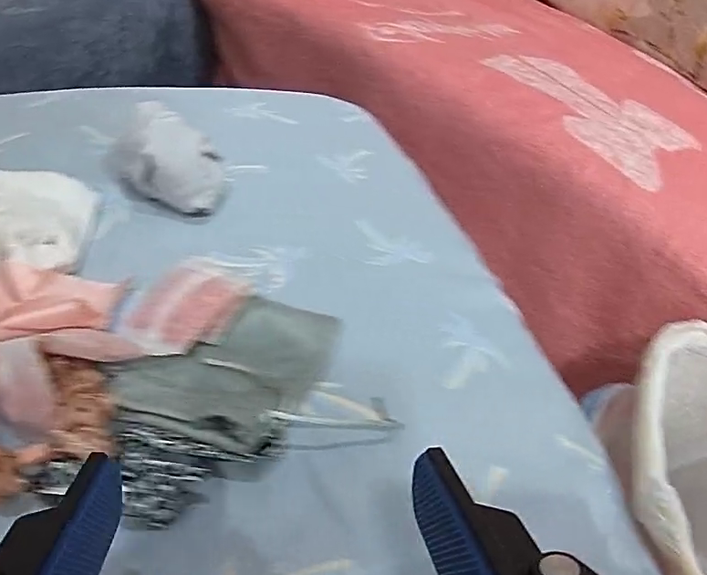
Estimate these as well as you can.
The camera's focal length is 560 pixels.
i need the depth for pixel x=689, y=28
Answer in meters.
0.809 meters.
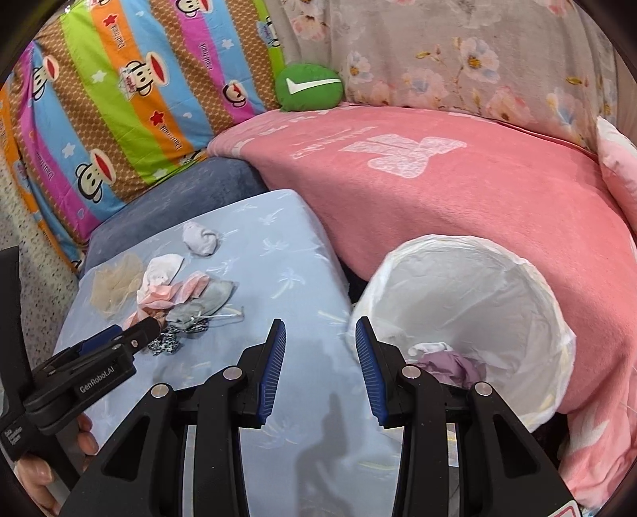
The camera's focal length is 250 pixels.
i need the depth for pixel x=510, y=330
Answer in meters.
0.267 meters.
